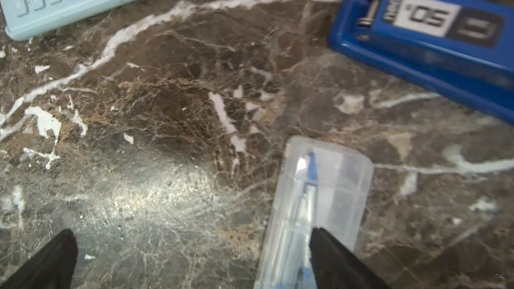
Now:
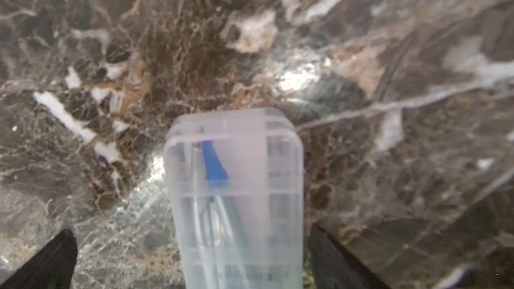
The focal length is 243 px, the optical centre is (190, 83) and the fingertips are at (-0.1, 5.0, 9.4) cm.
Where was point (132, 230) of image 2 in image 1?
[229, 206]
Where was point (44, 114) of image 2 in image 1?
[209, 106]
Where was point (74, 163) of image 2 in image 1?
[211, 144]
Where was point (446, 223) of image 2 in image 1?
[431, 257]
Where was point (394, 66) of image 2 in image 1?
[417, 146]
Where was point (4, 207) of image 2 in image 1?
[143, 160]
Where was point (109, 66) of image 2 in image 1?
[263, 93]
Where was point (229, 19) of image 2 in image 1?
[340, 92]
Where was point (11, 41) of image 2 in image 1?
[212, 59]
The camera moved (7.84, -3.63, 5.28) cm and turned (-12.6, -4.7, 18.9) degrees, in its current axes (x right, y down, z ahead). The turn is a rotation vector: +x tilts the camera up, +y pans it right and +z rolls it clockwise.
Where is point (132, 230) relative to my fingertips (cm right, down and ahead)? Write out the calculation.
Same point in image 1: (229, 206)
Lens distortion: small
Corrected for the turn = (229, 206) rotated by (12.6, 4.7, -18.9) degrees = (273, 127)
Disparity in x = 273 − 132 = 141 px
Pixels from centre = 273 − 190 = 83 px
Depth = (focal length × move right − pixels from centre × move ahead) ÷ disparity = (243 × 7.84 − 83 × 5.28) ÷ 141 = (1905.12 − 438.24) ÷ 141 = 1466.88 ÷ 141 = 10.4 cm
Right of the camera ≈ -2.5 cm
Down from the camera ≈ 5.9 cm
From the fingertips = (right, down, depth) − fingertips = (-2.5, 5.9, 10.4) − (-0.1, 5.0, 9.4) = (-2.4, 0.9, 1.0) cm
Between the fingers? maybe
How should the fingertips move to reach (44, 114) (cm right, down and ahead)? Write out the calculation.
Same point in image 1: (209, 106)
Lens distortion: small
Corrected for the turn = (209, 106) rotated by (12.6, 4.7, -18.9) degrees = (227, 42)
Disparity in x = 227 − 44 = 183 px
Pixels from centre = 227 − 190 = 37 px
Depth = (focal length × move right − pixels from centre × move ahead) ÷ disparity = (243 × 7.84 − 37 × 5.28) ÷ 183 = (1905.12 − 195.36) ÷ 183 = 1709.76 ÷ 183 = 9.3 cm
Right of the camera = (x − centre x) × depth ÷ focal length = (44 − 190) × 9.3 ÷ 243 = -5.6 cm
Down from the camera = (y − centre y) × depth ÷ focal length = (114 − 83) × 9.3 ÷ 243 = 1.2 cm
From the fingertips = (right, down, depth) − fingertips = (-5.6, 1.2, 9.3) − (-0.1, 5.0, 9.4) = (-5.5, -3.8, -0.1) cm
Between the fingers? no
